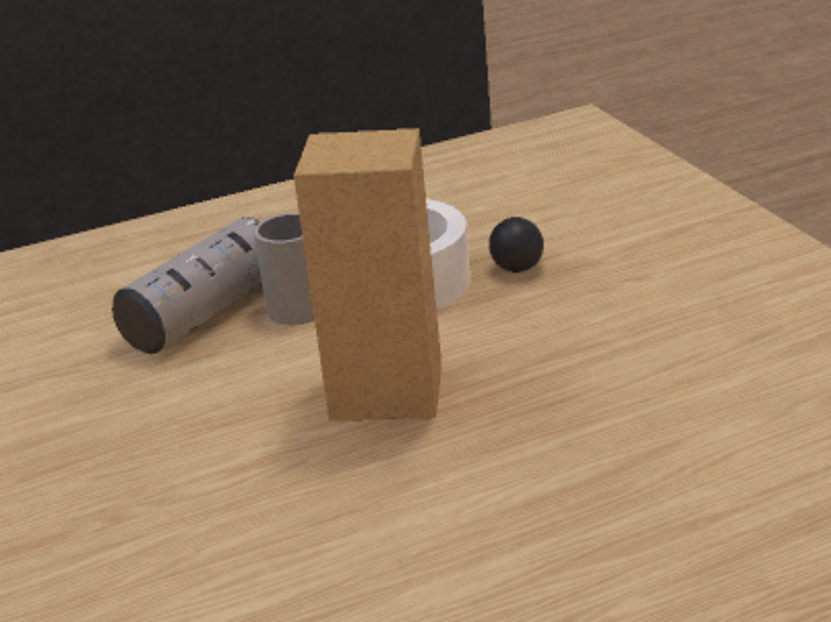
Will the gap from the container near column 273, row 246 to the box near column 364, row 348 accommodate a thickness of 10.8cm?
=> No
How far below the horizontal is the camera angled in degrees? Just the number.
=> 31
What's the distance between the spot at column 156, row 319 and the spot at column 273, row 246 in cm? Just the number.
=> 9.7
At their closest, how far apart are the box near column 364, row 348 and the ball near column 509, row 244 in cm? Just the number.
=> 12.1
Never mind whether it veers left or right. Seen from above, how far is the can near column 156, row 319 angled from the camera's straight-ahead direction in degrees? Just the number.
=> 39
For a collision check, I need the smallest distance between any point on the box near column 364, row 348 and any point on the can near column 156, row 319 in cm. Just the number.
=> 11.6
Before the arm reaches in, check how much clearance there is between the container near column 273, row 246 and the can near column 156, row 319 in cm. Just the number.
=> 1.0
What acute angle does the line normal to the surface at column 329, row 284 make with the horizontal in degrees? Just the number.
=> 0
